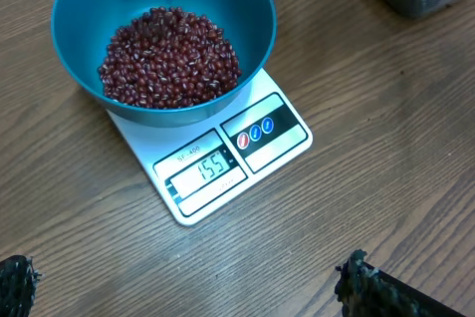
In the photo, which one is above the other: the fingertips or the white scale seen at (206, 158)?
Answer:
the white scale seen at (206, 158)
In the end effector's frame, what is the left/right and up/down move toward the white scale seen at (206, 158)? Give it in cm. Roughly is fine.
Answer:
1 to the right, 5 down
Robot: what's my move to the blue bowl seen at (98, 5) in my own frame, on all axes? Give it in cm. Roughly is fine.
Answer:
8 to the left, 7 up, 24 forward
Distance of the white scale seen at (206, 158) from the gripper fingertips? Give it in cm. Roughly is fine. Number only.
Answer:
20
